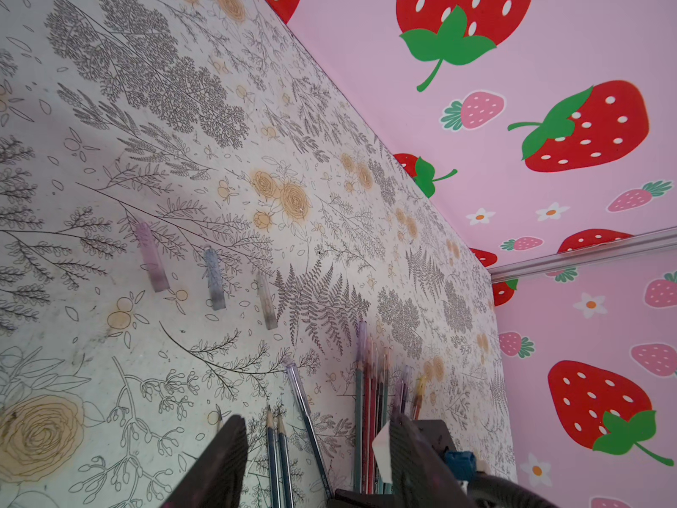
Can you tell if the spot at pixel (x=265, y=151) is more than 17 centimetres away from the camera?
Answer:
yes
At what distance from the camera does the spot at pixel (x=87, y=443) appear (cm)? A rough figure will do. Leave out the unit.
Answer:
15
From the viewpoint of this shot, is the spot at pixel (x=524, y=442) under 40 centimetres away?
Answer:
no
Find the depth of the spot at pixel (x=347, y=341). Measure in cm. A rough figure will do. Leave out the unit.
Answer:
33
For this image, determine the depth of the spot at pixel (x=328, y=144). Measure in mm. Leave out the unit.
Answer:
404
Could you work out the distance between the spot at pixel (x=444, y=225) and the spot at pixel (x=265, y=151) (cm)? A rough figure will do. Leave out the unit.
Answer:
49
